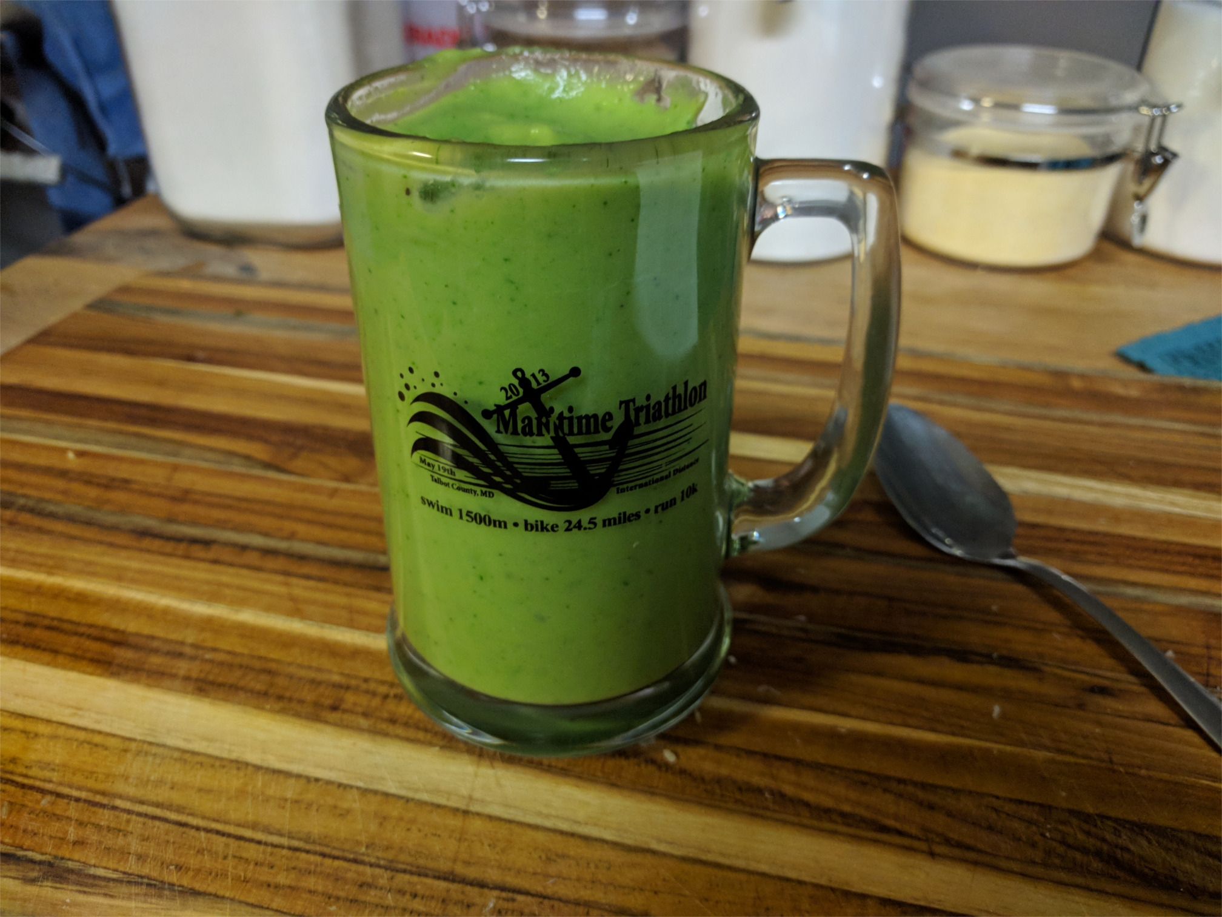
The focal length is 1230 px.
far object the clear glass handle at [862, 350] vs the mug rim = clear glass handle
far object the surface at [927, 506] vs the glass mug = surface at [927, 506]
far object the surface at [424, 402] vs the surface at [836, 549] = surface at [836, 549]
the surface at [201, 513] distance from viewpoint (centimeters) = 34.5
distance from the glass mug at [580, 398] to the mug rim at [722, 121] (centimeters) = 5.7
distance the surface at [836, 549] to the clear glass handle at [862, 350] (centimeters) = 7.6
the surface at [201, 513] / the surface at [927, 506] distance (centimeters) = 20.3
